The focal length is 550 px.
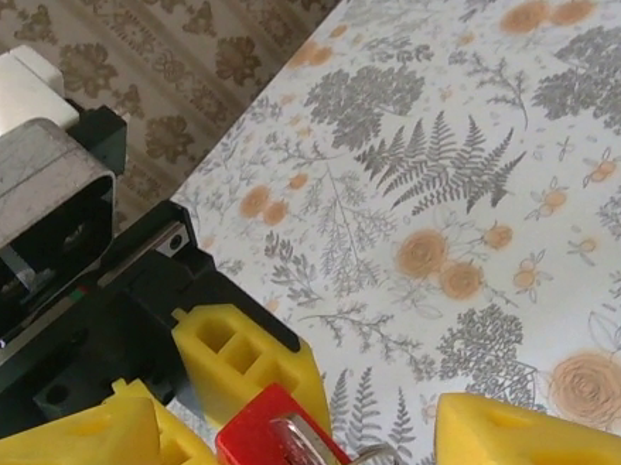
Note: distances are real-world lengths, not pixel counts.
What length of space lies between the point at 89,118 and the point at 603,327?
29.7 centimetres

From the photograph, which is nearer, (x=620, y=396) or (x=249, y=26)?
(x=620, y=396)

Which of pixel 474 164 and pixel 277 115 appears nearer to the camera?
pixel 474 164

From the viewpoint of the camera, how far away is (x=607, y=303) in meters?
0.32

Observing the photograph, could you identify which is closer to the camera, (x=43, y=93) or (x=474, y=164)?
(x=43, y=93)

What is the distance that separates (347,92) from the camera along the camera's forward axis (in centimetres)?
58.0

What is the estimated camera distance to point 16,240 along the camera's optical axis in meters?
0.12

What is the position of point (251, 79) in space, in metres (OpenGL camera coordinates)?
(-0.083, 0.213, -0.760)

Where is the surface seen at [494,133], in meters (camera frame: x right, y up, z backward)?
(0.144, 0.078, -0.434)

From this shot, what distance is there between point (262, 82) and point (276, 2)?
0.358 feet

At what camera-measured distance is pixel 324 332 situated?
0.43m

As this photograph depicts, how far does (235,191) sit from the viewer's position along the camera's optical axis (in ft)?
1.98

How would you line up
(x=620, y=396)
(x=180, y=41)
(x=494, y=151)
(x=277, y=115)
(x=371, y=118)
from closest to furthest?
(x=620, y=396) → (x=494, y=151) → (x=371, y=118) → (x=277, y=115) → (x=180, y=41)

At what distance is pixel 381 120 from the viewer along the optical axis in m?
0.52

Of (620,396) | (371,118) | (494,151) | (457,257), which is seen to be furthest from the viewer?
(371,118)

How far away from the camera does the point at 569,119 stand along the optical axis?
1.316 ft

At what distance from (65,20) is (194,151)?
0.23m

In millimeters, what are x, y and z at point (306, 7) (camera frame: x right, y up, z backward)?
(-6, 314, -758)

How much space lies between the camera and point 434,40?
0.54 m

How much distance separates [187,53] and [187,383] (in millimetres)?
605

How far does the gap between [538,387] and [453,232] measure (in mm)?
128

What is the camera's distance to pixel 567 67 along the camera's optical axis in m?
0.43

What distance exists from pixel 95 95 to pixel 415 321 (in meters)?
0.49
